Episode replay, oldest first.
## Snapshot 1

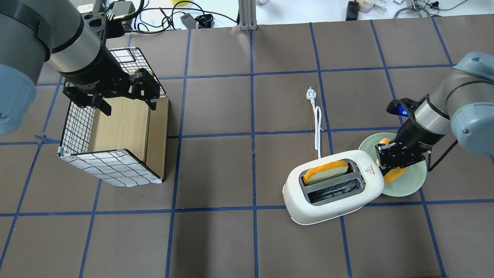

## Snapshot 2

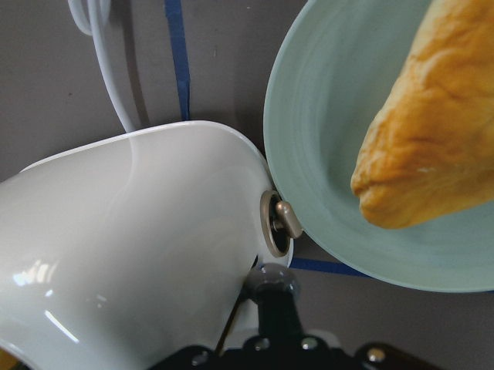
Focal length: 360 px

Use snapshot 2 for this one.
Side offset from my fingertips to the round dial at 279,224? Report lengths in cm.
0.5 cm right

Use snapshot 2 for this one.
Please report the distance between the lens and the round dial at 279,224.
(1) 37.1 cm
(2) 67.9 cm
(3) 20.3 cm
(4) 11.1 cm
3

